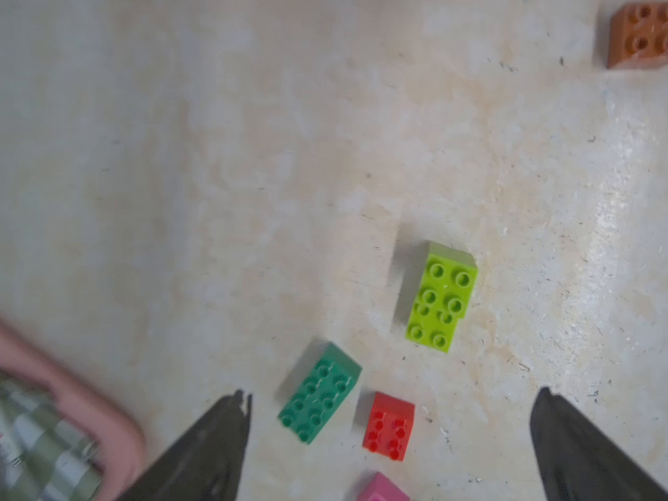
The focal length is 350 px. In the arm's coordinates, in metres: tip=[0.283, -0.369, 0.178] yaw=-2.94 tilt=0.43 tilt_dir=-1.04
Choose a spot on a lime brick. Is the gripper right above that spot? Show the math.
Lime brick: pixel (444, 289)
Spot straight below the gripper: (414, 268)
Error right in the picture ≈ 0.020 m
Error up in the picture ≈ -0.005 m
Picture right, in the arm's axes = (cos(yaw), sin(yaw)) = (cos(-2.94), sin(-2.94)) = (-0.980, -0.200)
Picture up, in the arm's axes = (-sin(yaw), cos(yaw)) = (0.200, -0.980)
Move = error right · picture right + error up · picture up = 0.020 · (-0.980, -0.200) + (-0.005) · (0.200, -0.980) = (-0.021, 0.001) m
Target = tip + move = (0.283, -0.369) + (-0.021, 0.001) = (0.262, -0.368) m
Distance to move = √((-0.021)² + 0.001²) = 0.021 m
Lined up (within 0.02 m)? 0.021 ≥ 0.02, so no
